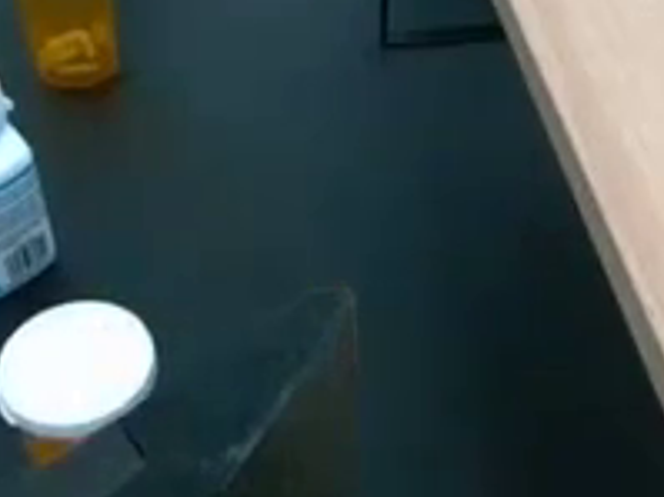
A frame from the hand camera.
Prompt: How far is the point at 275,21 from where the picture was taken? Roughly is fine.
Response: Along the camera's viewing axis, the point at 275,21 is 56 centimeters out.

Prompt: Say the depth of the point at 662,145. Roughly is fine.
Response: Along the camera's viewing axis, the point at 662,145 is 28 centimeters out.

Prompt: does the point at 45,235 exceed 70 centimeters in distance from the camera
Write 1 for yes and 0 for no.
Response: 0

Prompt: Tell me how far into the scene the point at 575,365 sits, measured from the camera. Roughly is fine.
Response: The z-distance from the camera to the point at 575,365 is 41 centimeters.

